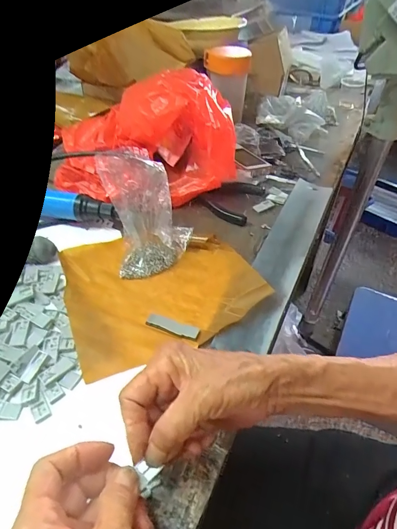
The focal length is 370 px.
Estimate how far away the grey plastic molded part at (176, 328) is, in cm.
35.7
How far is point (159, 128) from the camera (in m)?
0.47
